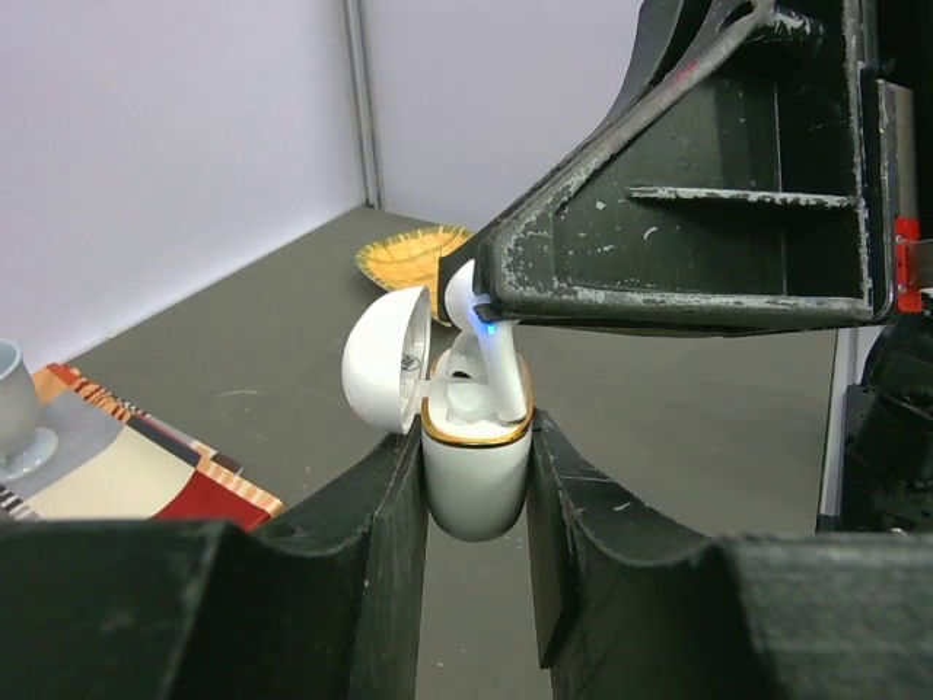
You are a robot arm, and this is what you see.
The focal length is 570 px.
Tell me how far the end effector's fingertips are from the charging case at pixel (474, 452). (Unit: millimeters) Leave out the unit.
44
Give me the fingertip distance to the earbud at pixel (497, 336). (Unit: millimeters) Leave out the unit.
50
